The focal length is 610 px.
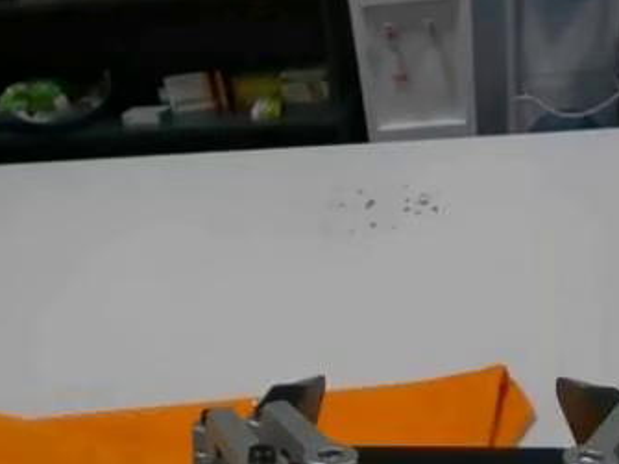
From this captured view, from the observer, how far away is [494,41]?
5.872 feet

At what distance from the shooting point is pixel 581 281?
1.495 ft

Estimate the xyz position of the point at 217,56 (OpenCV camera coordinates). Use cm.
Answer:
(-28.1, -55.4, 202.9)

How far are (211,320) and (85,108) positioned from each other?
1.687 meters

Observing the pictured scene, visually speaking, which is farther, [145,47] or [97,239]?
[145,47]

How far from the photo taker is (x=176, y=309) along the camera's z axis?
1.768ft

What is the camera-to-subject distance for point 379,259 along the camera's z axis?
1.769 feet

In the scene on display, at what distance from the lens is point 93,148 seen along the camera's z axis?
6.804 feet

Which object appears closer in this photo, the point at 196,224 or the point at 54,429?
the point at 54,429

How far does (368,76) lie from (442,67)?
0.191 m

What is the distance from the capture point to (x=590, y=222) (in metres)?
0.522

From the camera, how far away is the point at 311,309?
1.639 feet

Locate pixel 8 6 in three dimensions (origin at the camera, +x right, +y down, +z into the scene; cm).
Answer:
(-81.0, -61.6, 185.1)

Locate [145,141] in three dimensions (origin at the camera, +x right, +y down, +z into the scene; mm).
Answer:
(-483, -272, 1964)

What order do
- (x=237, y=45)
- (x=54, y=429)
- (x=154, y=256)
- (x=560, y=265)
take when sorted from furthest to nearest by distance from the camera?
(x=237, y=45), (x=154, y=256), (x=560, y=265), (x=54, y=429)

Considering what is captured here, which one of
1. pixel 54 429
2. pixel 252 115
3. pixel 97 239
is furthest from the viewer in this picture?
pixel 252 115

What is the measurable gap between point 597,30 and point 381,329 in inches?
63.87

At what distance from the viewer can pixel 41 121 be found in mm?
1993

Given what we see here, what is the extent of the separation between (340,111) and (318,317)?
1.361m

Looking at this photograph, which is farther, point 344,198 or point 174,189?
point 174,189

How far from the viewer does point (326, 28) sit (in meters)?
1.606

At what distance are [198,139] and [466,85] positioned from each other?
84.8 centimetres
